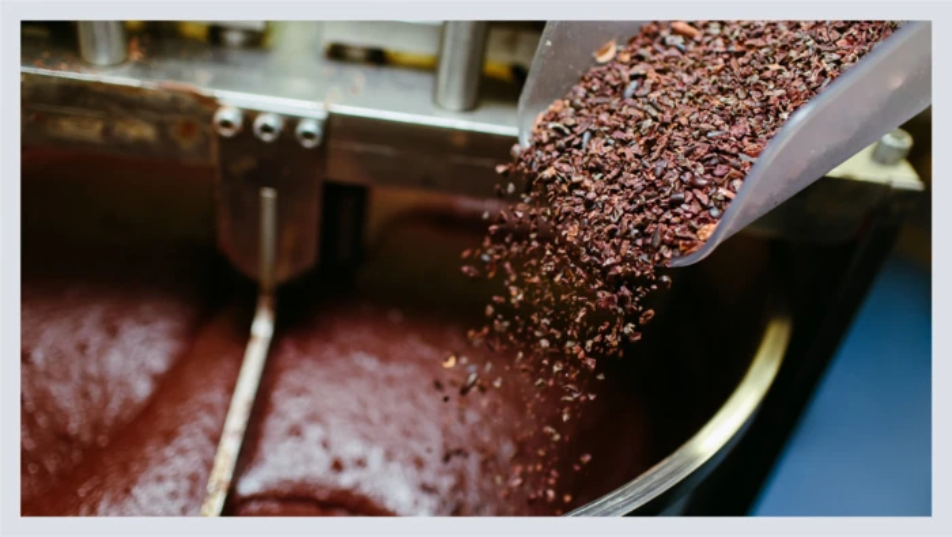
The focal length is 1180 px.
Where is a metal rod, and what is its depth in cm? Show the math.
Location: (248, 367)
Edges: (218, 514), (275, 193)
Span in the image = sqrt((275 - 218)^2 + (514 - 193)^2) = 326 px
True span ≈ 16.3 cm
Distance from the camera = focal length * true span / span in the image = 1180 * 16.3 / 326 = 59.0 cm
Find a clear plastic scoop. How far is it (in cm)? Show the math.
Location: (800, 135)
Edges: (522, 94), (926, 106)
Span in the image = sqrt((926 - 522)^2 + (106 - 94)^2) = 404 px
True span ≈ 14.7 cm
Distance from the camera = focal length * true span / span in the image = 1180 * 14.7 / 404 = 42.9 cm
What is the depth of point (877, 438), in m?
0.720
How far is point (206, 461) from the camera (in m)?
0.570
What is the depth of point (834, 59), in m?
0.482
